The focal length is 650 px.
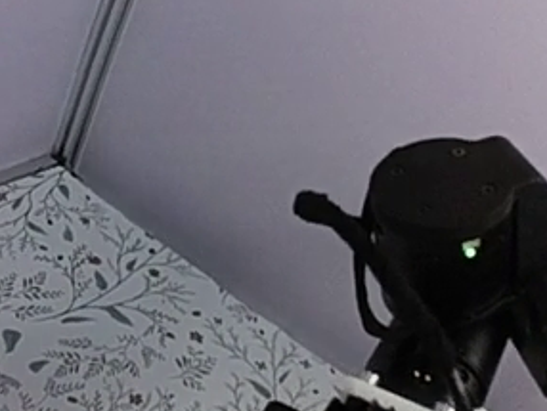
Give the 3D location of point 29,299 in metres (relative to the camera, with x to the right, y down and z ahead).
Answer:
(-0.251, 0.100, 0.641)

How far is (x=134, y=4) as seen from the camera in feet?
2.685

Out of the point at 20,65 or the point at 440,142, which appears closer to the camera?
the point at 440,142

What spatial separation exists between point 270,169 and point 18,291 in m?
0.335

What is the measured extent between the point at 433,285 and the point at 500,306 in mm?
43

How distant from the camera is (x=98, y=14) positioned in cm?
81.4

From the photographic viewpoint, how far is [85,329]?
644 millimetres

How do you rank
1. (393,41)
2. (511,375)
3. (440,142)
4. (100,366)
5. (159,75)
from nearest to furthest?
(440,142), (100,366), (393,41), (511,375), (159,75)

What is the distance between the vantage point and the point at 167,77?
0.829 m

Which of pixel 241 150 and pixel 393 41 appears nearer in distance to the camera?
pixel 393 41

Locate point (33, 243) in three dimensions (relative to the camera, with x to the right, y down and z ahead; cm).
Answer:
(-27.5, 4.6, 71.5)

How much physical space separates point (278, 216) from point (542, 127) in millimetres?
339

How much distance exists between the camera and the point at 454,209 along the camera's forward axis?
0.768ft

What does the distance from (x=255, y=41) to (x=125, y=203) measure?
0.310 m

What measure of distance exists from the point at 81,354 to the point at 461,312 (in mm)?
456

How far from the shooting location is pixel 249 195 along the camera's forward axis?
82.5cm

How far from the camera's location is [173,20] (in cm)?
80.2

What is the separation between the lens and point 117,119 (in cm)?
88.0

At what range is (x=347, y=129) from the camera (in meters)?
0.746

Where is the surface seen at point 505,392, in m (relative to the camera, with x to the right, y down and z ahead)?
(0.296, 0.242, 0.779)

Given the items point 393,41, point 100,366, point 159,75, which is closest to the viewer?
point 100,366

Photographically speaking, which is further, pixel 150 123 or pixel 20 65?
pixel 150 123

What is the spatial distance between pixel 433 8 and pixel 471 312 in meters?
0.490
